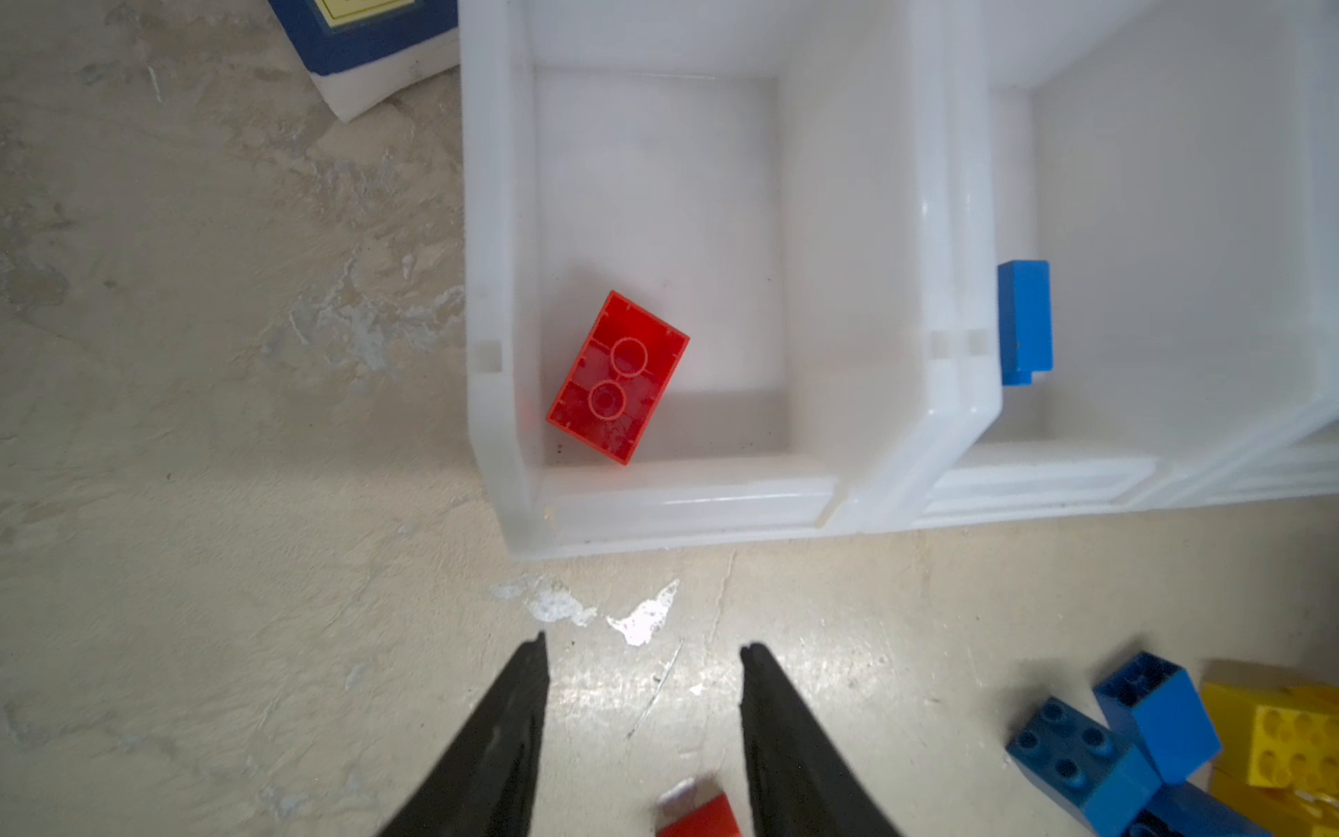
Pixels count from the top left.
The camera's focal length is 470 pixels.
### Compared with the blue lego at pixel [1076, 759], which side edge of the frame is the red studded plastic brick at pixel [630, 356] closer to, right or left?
Left

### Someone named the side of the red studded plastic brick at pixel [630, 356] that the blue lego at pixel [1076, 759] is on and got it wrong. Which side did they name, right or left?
Left

